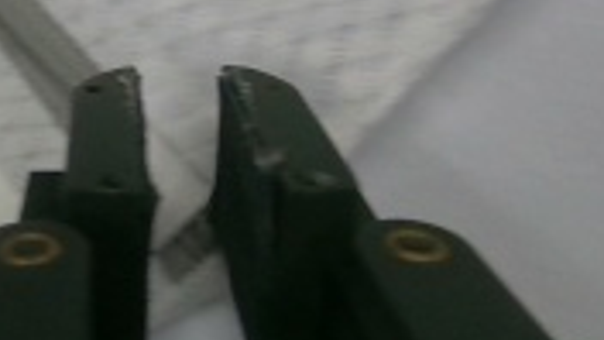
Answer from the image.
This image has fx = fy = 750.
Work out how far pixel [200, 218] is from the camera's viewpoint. The depth is 9.9 centimeters.
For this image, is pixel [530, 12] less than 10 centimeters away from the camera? no
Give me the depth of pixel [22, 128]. 11.1 centimeters.
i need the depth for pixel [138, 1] It's about 12.0 centimeters away.
